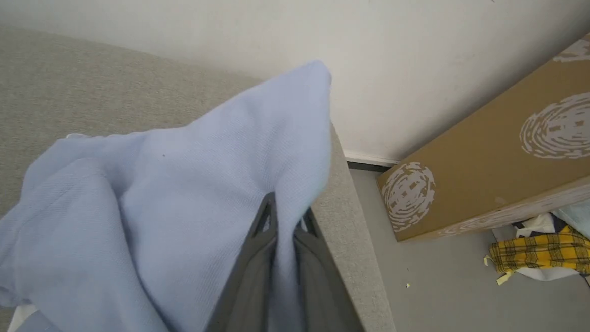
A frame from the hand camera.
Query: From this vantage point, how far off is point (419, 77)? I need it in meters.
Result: 0.588 meters
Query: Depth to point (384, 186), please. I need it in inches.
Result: 35.4 inches
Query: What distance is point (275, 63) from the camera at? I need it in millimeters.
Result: 504 millimeters
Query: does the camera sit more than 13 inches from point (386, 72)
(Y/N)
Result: Y
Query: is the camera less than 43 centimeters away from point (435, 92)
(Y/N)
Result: N
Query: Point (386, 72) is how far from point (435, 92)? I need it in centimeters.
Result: 17.1 centimeters
